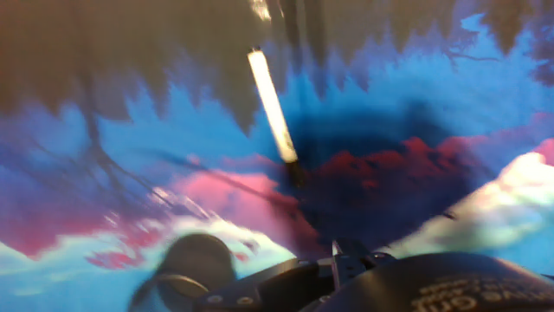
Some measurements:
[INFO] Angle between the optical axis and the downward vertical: 14 deg
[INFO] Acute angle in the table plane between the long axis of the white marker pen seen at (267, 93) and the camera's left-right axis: 72 deg
